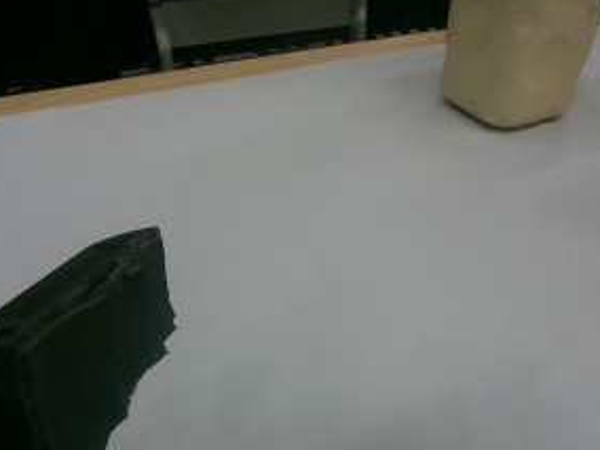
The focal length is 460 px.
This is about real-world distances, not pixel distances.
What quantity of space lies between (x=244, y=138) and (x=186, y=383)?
0.634 feet

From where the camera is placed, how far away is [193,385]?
17.8 cm

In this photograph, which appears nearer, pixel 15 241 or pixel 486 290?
pixel 486 290

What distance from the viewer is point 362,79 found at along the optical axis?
0.410 meters

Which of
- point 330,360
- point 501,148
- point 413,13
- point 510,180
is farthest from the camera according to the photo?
point 413,13

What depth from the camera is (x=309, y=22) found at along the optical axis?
173.7 cm

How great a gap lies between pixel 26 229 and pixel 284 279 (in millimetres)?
144

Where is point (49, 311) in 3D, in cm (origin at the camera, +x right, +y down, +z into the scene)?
(-3.3, 1.2, 6.5)

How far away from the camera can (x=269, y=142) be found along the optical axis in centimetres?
32.2

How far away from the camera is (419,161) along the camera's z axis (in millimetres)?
297

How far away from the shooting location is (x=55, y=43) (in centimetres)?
156.7

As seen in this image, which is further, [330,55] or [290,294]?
[330,55]

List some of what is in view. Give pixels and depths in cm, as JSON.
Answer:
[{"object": "cup", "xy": [520, 45], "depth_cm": 28.2}]

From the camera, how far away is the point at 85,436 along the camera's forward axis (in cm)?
6.8

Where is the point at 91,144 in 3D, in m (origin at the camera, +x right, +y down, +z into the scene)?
(-0.140, -0.055, 0.330)

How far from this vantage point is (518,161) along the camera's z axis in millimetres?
293

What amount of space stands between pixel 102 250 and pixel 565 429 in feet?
0.528

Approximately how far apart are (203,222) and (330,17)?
1698 millimetres
